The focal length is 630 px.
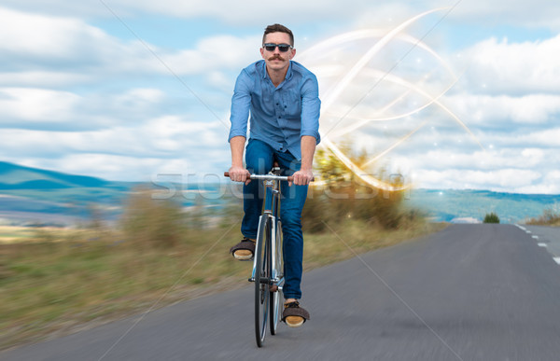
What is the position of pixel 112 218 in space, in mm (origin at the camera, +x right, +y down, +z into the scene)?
(-2565, 586, 9609)

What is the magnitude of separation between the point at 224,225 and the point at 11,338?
7.04 m

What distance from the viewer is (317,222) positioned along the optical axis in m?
15.2

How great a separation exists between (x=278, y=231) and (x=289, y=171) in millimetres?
514

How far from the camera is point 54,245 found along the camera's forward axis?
30.1 feet

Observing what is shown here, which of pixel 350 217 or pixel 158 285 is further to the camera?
pixel 350 217

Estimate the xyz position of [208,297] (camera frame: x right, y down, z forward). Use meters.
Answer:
(-0.75, 1.22, 6.59)

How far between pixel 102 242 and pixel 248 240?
16.9 feet

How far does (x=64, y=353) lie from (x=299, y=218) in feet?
6.39

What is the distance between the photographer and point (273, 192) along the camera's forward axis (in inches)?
185

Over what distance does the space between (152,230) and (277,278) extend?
5336 millimetres

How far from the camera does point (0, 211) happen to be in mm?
8555

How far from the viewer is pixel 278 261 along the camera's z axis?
5.04m

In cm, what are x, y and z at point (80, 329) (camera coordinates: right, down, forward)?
(-162, 122, 511)

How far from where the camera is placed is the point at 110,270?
8227mm

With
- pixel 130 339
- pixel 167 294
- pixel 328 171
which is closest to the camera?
pixel 130 339

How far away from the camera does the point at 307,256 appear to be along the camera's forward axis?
10945 millimetres

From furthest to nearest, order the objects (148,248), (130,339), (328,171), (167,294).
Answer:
(328,171), (148,248), (167,294), (130,339)

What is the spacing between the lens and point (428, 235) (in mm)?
16500

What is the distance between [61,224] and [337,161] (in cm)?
845

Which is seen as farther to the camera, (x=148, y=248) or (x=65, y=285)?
(x=148, y=248)

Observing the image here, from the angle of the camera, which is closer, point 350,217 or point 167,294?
point 167,294

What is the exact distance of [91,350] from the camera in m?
4.25
